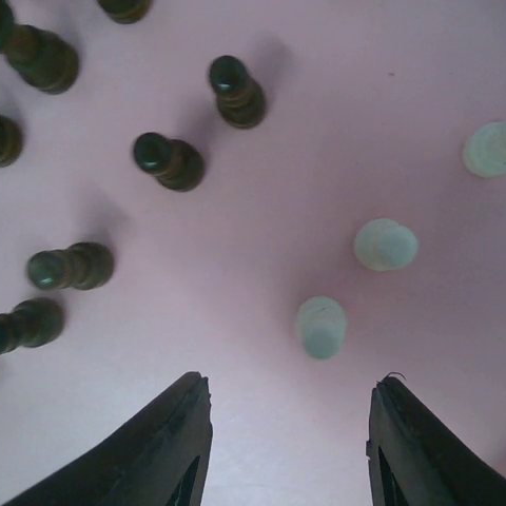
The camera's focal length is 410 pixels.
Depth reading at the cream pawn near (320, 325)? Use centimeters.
10.8
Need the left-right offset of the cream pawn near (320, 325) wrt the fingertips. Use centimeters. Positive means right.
0.7
